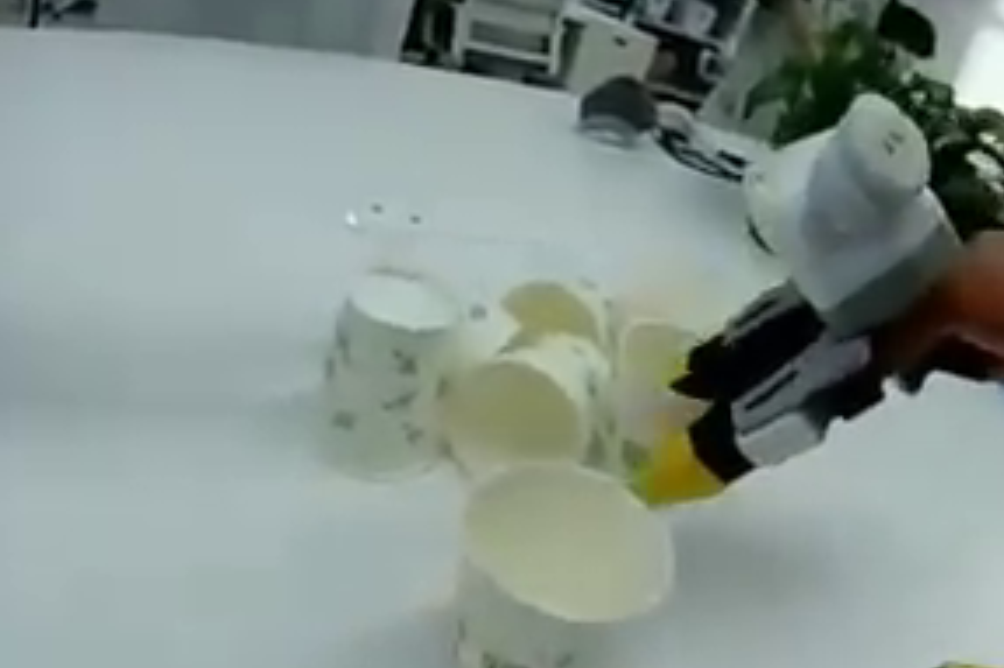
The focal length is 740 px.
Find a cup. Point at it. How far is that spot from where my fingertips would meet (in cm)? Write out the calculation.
Where the fingertips would meet: pixel (569, 628), depth: about 12.4 cm
Cup: pixel (568, 554), depth: about 25.3 cm
Forward = object depth - fingertip depth = 25.3 - 12.4 = 12.9 cm
Right of the fingertips: about -0.3 cm
Down from the fingertips: about 2.4 cm
Total distance = sqrt(forward^2 + right^2 + down^2) = sqrt(12.9^2 + (-0.3)^2 + 2.4^2) = 13.1 cm
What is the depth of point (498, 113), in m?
1.017
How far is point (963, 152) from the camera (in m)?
0.776
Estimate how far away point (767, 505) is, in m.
0.445
